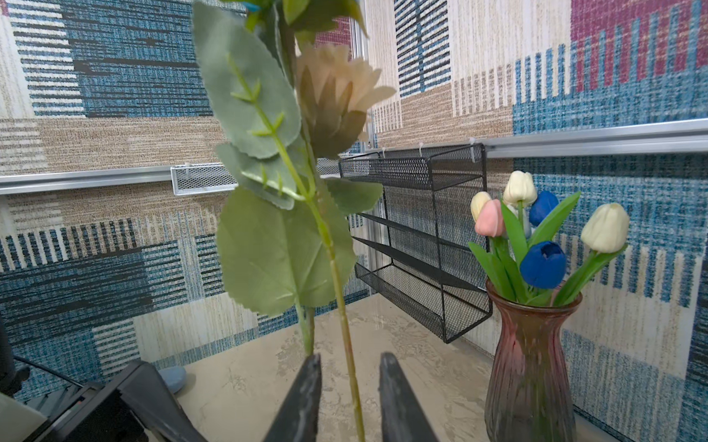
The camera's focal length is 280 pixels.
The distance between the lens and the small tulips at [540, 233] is 312 millimetres.
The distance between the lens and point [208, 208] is 659 millimetres.
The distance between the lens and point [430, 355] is 578 millimetres.
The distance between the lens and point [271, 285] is 133 millimetres.
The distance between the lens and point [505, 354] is 374 millimetres.
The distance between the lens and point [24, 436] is 155 millimetres.
